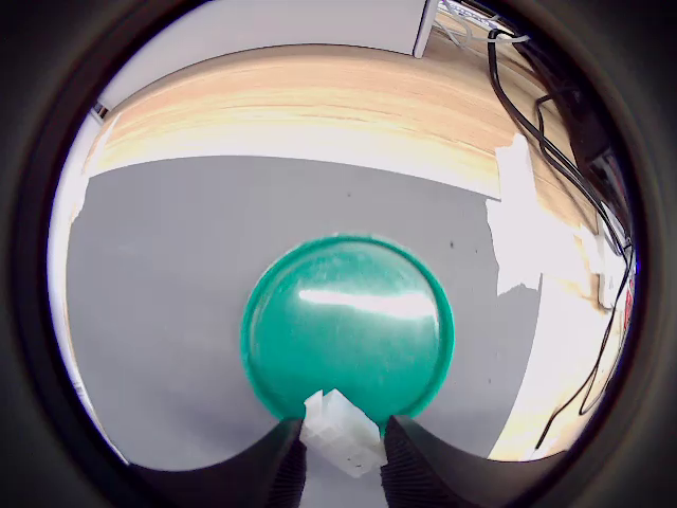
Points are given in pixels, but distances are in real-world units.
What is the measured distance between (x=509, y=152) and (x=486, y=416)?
142 millimetres

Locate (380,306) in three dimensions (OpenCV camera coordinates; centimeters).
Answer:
(1.5, 1.7, 11.5)

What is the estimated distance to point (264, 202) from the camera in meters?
0.12

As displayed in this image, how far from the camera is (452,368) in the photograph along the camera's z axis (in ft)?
0.38

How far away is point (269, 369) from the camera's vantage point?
0.11 m

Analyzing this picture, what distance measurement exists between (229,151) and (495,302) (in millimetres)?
145

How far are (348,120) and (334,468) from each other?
0.17m

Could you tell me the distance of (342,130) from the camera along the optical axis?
0.13 metres

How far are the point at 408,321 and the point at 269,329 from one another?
0.180ft

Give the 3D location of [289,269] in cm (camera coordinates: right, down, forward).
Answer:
(-2.0, 0.3, 11.6)

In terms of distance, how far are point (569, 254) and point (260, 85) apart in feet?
0.69

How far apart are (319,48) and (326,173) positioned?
0.10m

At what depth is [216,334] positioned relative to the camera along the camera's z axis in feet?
0.39

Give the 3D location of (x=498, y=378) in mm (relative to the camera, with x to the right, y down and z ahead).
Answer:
(76, 56, 113)

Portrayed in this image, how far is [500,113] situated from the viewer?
0.427 ft

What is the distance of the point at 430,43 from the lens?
139mm

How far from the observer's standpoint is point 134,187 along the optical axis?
12.9 cm

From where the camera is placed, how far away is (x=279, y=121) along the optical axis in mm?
130
